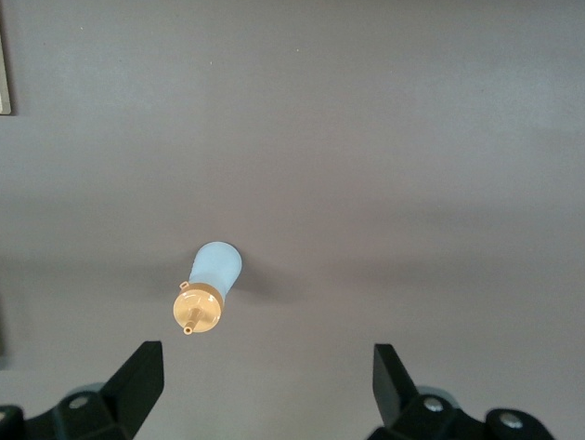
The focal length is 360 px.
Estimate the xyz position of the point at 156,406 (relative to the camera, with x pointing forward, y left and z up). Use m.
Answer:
(0.612, 0.233, -0.318)

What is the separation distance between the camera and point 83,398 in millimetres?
107

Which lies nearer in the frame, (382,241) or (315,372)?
(382,241)

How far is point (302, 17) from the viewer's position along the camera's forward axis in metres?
0.474

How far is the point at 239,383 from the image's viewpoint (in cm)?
60.2

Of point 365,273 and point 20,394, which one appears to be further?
point 20,394

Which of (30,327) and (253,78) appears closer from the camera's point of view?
(253,78)

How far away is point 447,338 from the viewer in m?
0.584

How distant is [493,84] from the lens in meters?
0.494

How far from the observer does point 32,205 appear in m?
0.530

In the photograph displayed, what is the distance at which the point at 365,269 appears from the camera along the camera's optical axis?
0.556 meters

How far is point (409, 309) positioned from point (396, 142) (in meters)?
0.263

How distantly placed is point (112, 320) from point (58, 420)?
53.7 centimetres

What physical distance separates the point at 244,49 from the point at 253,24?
0.034 m

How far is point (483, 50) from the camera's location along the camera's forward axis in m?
0.484

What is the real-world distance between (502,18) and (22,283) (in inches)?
31.44

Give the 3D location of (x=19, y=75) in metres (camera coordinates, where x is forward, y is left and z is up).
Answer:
(0.489, 0.373, 0.197)
